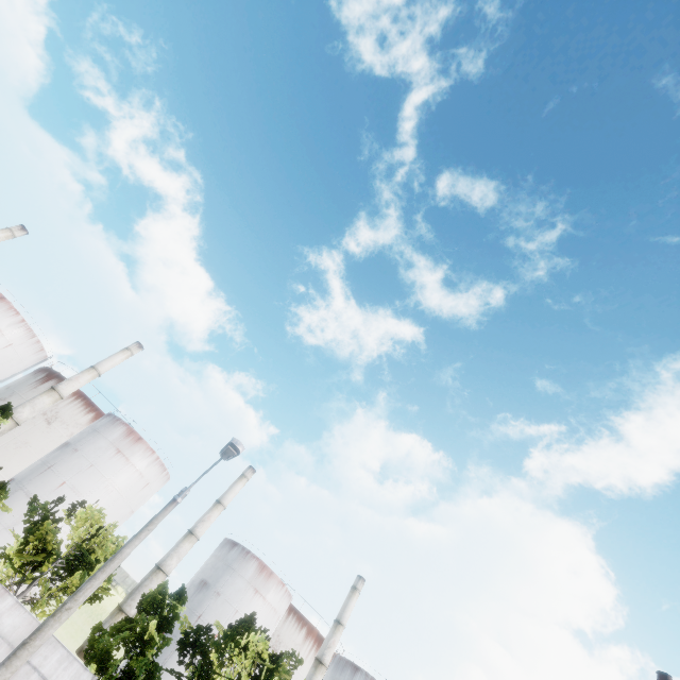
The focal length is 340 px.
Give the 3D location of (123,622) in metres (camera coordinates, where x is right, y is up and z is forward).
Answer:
(-11.78, -15.38, 18.53)

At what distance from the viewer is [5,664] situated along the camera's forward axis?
7.37 m

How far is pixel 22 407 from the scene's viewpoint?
129 ft

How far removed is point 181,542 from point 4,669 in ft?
140

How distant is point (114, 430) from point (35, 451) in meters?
39.4

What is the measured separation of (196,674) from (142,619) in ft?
23.8

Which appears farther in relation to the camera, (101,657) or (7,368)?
(7,368)

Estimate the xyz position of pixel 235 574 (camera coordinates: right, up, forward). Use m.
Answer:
(-13.62, -30.49, 44.25)

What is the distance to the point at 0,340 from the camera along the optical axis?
4275 cm

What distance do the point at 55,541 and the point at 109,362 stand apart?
36042mm

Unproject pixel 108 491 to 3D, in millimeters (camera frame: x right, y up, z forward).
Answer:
(-27761, -18188, 40844)

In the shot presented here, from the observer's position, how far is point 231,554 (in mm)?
46406

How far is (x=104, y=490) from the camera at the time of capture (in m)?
40.6

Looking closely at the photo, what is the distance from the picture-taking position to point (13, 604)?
14102 millimetres

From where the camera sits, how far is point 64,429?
232 feet

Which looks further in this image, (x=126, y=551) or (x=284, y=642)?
(x=284, y=642)

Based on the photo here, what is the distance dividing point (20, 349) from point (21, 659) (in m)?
51.4

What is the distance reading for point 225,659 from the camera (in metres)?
19.3

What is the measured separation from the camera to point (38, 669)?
13.7 meters

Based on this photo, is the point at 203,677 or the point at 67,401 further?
the point at 67,401

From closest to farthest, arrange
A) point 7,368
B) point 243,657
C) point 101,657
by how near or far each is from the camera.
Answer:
point 101,657 < point 243,657 < point 7,368

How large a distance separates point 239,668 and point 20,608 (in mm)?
11543

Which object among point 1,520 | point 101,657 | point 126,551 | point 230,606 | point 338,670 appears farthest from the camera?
point 338,670
